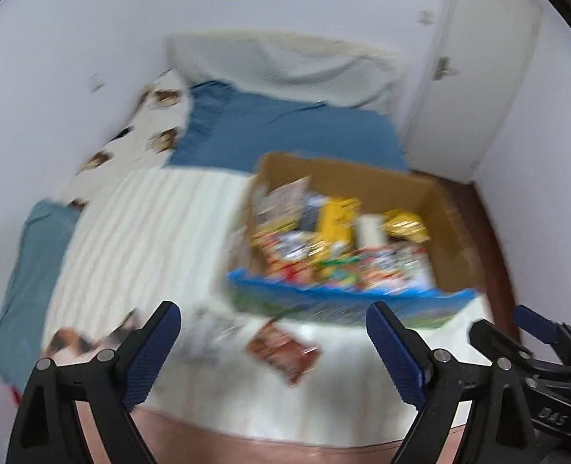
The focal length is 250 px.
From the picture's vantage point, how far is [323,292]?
26.4 centimetres

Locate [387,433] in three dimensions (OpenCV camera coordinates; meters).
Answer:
(0.153, 0.291, 0.254)

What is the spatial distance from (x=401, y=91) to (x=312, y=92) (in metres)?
0.569

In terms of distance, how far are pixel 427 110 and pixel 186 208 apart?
173.1 cm

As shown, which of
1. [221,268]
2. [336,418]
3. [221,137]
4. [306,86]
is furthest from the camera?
[306,86]

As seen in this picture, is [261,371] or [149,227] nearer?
[261,371]

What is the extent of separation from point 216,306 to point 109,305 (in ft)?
0.615

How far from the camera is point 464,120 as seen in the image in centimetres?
138.2

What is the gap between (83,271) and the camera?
35.0cm

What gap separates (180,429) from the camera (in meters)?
0.244

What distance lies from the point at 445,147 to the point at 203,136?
1.757m

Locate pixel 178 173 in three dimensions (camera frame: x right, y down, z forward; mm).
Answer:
(-231, -127, 500)

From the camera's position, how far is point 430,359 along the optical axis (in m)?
0.068

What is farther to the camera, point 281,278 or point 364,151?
point 364,151

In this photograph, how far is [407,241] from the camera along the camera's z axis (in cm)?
40.9

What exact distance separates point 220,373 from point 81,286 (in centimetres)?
29.7

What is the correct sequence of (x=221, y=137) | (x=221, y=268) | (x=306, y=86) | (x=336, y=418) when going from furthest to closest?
(x=306, y=86)
(x=221, y=137)
(x=221, y=268)
(x=336, y=418)

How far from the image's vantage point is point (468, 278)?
29.1cm

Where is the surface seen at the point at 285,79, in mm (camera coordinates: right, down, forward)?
(9, -914, 1302)

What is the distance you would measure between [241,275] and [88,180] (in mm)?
917

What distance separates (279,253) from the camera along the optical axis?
13.50 inches

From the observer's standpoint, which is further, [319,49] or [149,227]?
[319,49]

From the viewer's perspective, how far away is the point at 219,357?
0.306 m
